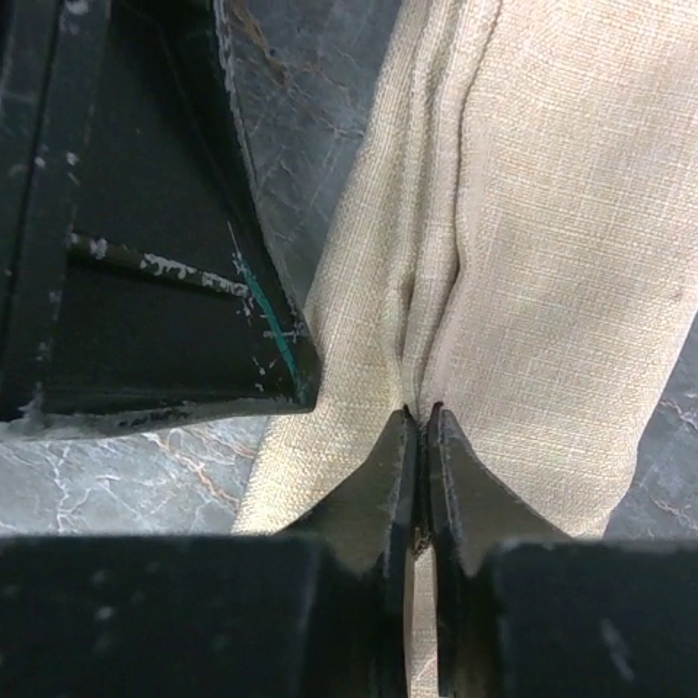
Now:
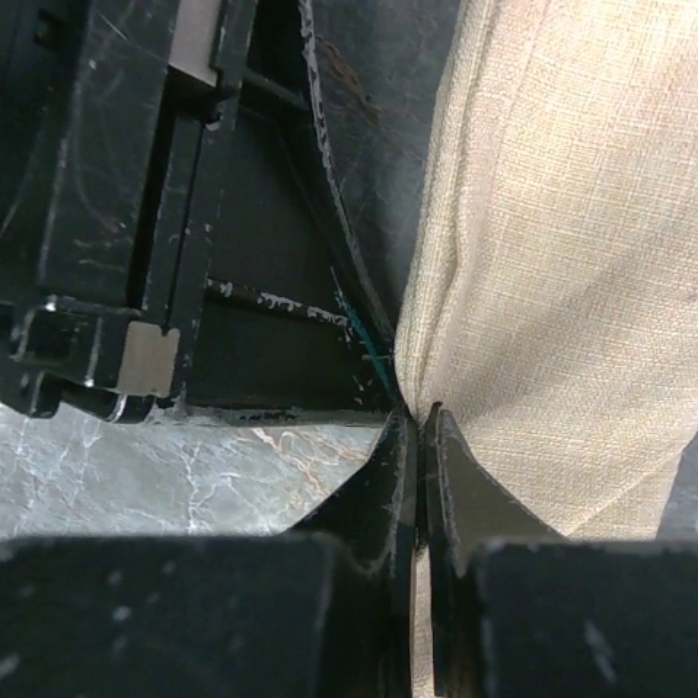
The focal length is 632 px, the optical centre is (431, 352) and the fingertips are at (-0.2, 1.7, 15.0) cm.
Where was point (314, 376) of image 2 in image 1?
[207, 360]
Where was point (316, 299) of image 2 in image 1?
[211, 263]
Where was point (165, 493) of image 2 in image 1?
[27, 499]
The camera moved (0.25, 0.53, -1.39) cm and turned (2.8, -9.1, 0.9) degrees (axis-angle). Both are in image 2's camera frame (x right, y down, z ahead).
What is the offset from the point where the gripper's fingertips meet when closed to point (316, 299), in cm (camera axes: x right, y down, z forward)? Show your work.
Same point in image 1: (211, 263)
Lens distortion: small
Without the rotation = (211, 263) rotated by (-2.8, 9.1, -0.9) degrees = (318, 300)
Disparity in x = 318 - 316 = 2 px, too small to triangulate
Depth ≈ 13.9 cm
Right of the camera = (x - centre x) * depth / focal length = (316 - 431) * 13.9 / 632 = -2.5 cm
Down from the camera = (y - centre y) * depth / focal length = (299 - 352) * 13.9 / 632 = -1.2 cm
From the fingertips = (right, down, depth) - fingertips = (-2.5, -1.2, 13.9) - (-0.2, 1.7, 15.0) = (-2.3, -2.9, -1.1) cm
Between the fingers? no
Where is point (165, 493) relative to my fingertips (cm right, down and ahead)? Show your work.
Same point in image 1: (27, 499)
Lens distortion: small
Without the rotation = (27, 499) rotated by (-2.8, 9.1, -0.9) degrees = (155, 524)
Disparity in y = 524 - 493 = 31 px
Pixels from centre = 524 - 352 = 172 px
Depth = (focal length * move down - pixels from centre * move ahead) / disparity = (632 * 0.53 - 172 * (-1.39)) / 31 = (334.96 - (-239.08)) / 31 = 574.04 / 31 = 18.5 cm
Right of the camera = (x - centre x) * depth / focal length = (165 - 431) * 18.5 / 632 = -7.8 cm
Down from the camera = (y - centre y) * depth / focal length = (493 - 352) * 18.5 / 632 = 4.1 cm
From the fingertips = (right, down, depth) - fingertips = (-7.8, 4.1, 18.5) - (-0.2, 1.7, 15.0) = (-7.6, 2.4, 3.5) cm
Between the fingers? no
